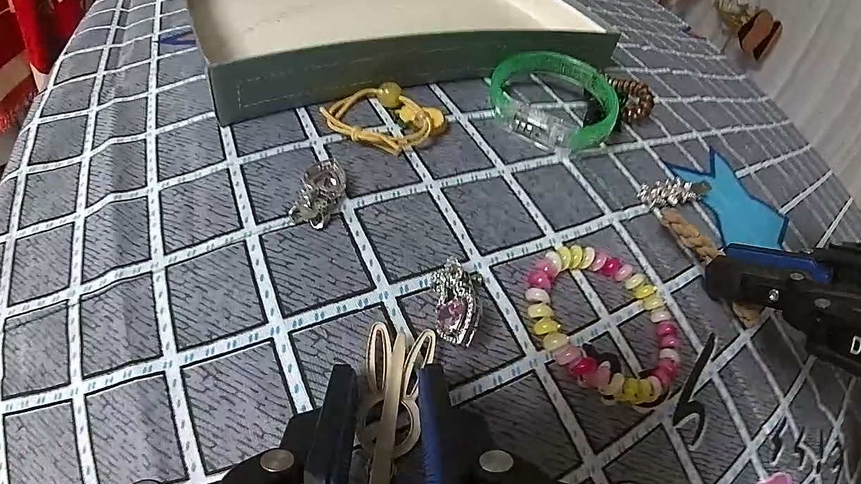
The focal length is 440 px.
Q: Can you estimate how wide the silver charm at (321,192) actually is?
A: ~1.8 cm
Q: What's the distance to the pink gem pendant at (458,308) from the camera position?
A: ~14.9 cm
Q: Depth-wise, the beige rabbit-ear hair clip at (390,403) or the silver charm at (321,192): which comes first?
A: The beige rabbit-ear hair clip
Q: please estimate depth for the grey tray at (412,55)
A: ~21.0 cm
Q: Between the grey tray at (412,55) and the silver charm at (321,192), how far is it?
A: ~9.7 cm
